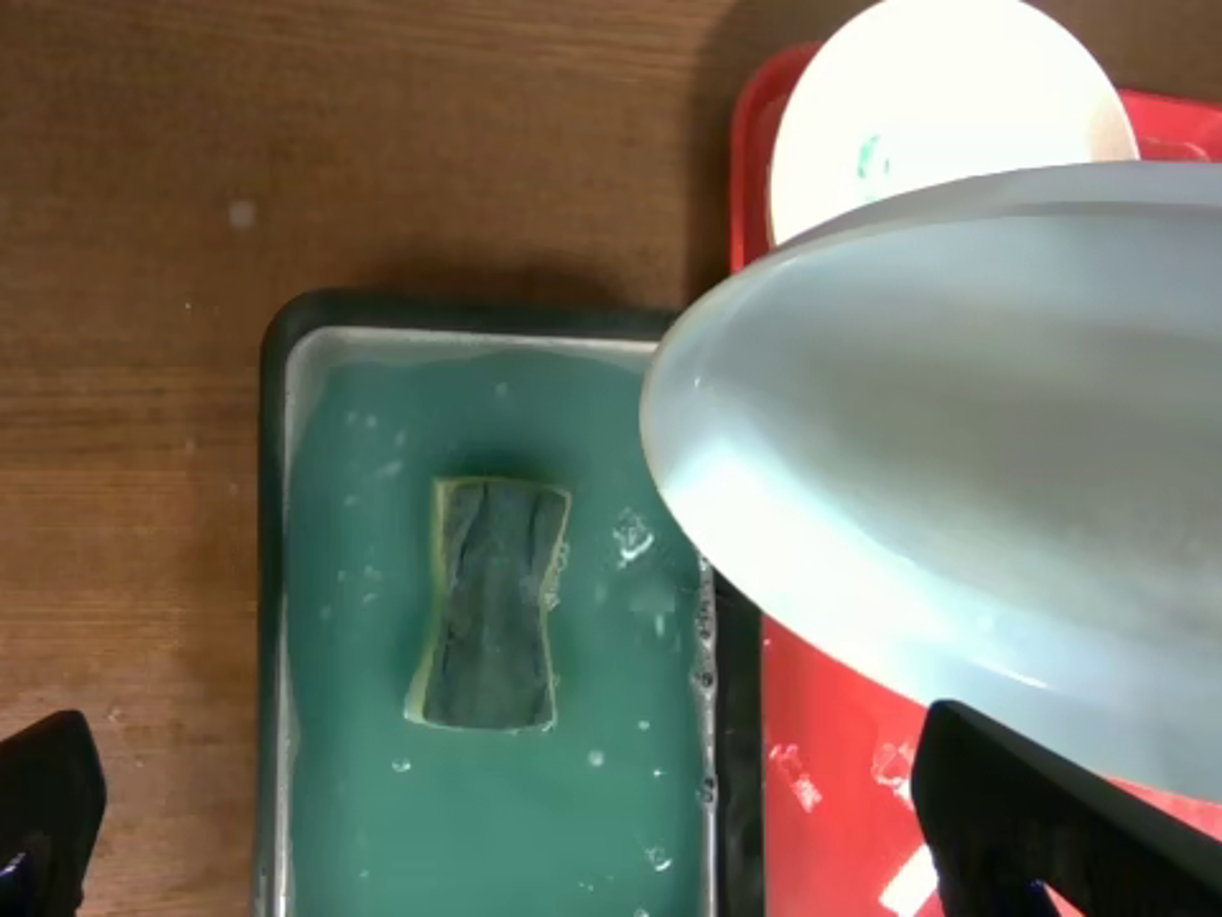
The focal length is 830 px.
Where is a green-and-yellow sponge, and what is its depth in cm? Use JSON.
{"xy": [484, 607], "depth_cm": 29.3}
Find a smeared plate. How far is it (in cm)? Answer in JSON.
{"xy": [945, 103], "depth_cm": 38.9}
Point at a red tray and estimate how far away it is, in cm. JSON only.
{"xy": [815, 765], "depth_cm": 35.6}
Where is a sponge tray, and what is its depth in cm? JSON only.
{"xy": [296, 640], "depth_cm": 31.2}
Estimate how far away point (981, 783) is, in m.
0.082
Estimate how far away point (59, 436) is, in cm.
30.8
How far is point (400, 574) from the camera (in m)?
0.322
